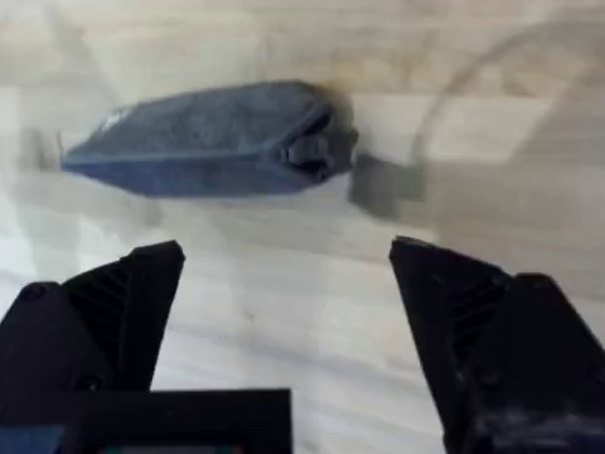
pixel x=243, y=280/the bag @ x=203, y=139 farther from lens: pixel x=243, y=280
which farther pixel x=134, y=164 or pixel x=325, y=278: pixel x=325, y=278
lens-to-pixel x=388, y=121 distance (centimeters): 35
pixel x=134, y=164 distance from the bag @ x=203, y=139 (centimeters): 6
pixel x=308, y=328 camera depth (centimeters): 42
pixel x=224, y=167 z-depth (centimeters): 33
depth at pixel x=424, y=420 (centimeters): 40
